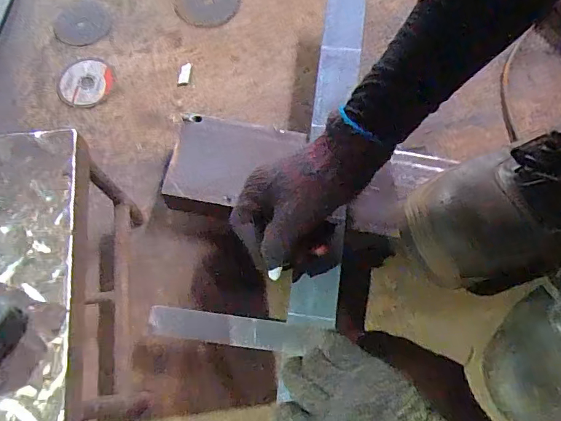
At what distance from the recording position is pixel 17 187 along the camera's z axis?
322 millimetres

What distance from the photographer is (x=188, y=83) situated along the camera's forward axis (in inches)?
22.71

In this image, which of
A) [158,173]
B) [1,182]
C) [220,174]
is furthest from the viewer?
[158,173]

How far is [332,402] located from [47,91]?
0.518 m

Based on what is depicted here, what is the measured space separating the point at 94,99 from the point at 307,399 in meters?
0.453

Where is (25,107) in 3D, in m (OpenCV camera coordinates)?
(-0.329, -0.133, 0.567)

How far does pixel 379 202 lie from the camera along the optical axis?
46.6 centimetres

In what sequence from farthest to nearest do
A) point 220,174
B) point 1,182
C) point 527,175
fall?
point 220,174, point 527,175, point 1,182

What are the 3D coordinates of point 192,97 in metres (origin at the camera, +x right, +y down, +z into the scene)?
(-0.115, -0.146, 0.570)

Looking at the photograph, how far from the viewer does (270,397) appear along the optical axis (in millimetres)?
439

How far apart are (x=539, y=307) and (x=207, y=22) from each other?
1.734ft

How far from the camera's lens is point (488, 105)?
56.0cm

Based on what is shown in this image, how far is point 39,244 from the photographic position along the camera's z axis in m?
0.306

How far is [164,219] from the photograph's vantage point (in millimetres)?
514

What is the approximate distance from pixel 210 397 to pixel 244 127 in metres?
0.287

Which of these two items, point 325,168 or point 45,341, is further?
point 325,168

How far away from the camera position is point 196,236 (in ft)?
1.654

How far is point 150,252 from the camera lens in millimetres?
497

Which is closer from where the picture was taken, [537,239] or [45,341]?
[45,341]

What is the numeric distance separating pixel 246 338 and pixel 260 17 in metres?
0.441

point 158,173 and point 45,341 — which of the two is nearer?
point 45,341

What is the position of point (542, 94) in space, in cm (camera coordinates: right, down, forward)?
(33.2, -14.7, 56.1)

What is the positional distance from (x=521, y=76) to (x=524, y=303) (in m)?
0.304
